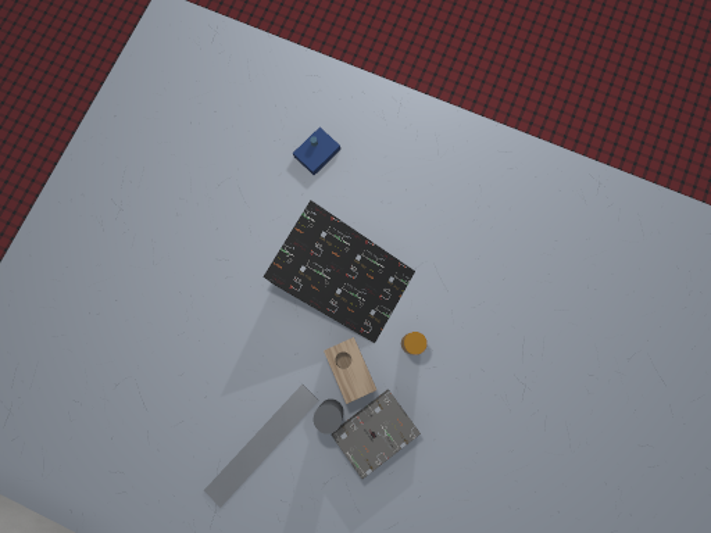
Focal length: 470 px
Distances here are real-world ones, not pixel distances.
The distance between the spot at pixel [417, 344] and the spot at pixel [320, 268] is 175 millimetres.
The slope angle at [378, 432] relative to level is 0°.
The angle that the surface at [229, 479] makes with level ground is 0°.
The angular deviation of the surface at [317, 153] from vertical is 88°.
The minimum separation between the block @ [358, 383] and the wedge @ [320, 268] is 8 millimetres.
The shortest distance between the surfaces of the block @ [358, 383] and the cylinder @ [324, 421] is 11 millimetres.
